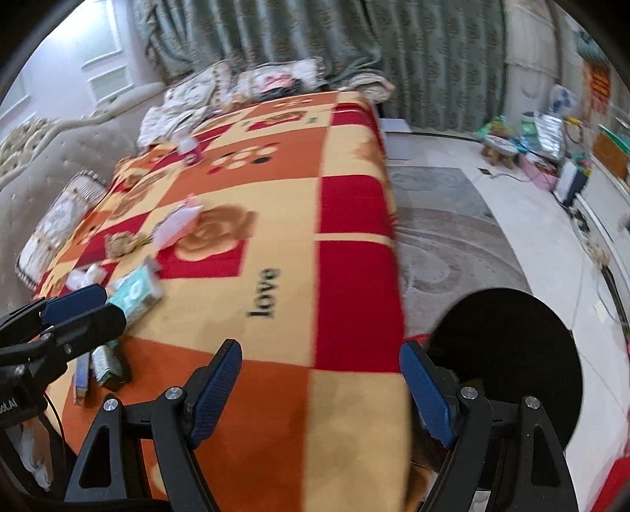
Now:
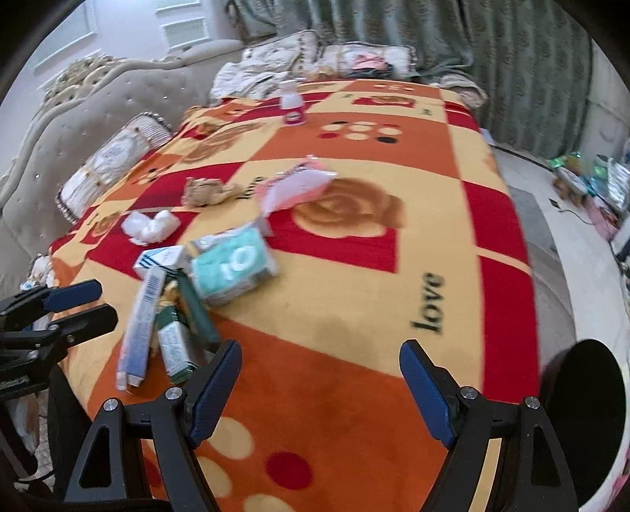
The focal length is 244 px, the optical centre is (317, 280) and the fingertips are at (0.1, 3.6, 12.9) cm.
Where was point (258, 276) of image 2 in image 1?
[147, 301]
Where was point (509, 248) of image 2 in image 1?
[359, 225]
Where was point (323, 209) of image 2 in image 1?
[196, 238]
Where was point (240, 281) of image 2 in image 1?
[135, 307]
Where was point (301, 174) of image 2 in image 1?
[175, 214]
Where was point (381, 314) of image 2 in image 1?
[225, 311]
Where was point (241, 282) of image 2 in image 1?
[136, 307]
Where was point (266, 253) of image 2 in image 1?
[150, 283]
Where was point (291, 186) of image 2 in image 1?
[170, 226]
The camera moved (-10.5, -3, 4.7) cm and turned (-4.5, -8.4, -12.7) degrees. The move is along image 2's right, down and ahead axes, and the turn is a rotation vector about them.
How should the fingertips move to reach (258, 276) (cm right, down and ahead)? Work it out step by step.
In image 1: (147, 301)
Lens distortion: too large to triangulate
Depth ≈ 20.0 cm
Right of the camera = (x − centre x) × depth / focal length = (258 − 317) × 20.0 / 244 = -4.8 cm
Down from the camera = (y − centre y) × depth / focal length = (276 − 280) × 20.0 / 244 = -0.3 cm
From the fingertips = (right, down, depth) − fingertips = (-4.8, -0.3, 20.0) − (0.1, 3.6, 12.9) = (-4.9, -3.9, 7.1) cm
Between the fingers? no
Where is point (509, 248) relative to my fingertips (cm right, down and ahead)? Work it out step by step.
In image 1: (359, 225)
Lens distortion: too large to triangulate
Depth ≈ 19.4 cm
Right of the camera ≈ 20.1 cm
Down from the camera ≈ -3.3 cm
From the fingertips = (right, down, depth) − fingertips = (20.1, -3.3, 19.4) − (0.1, 3.6, 12.9) = (20.0, -6.9, 6.5) cm
Between the fingers? no
